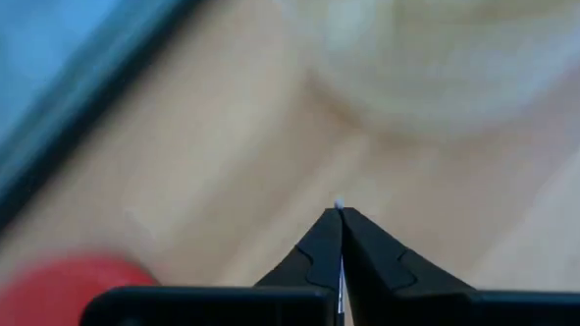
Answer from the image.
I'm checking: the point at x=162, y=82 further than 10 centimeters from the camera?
yep
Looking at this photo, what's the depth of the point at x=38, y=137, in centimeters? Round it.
26
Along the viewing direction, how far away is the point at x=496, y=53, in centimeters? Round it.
19
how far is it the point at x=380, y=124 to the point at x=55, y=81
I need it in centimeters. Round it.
27
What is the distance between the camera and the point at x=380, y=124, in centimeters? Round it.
20
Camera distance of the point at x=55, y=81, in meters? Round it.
0.27
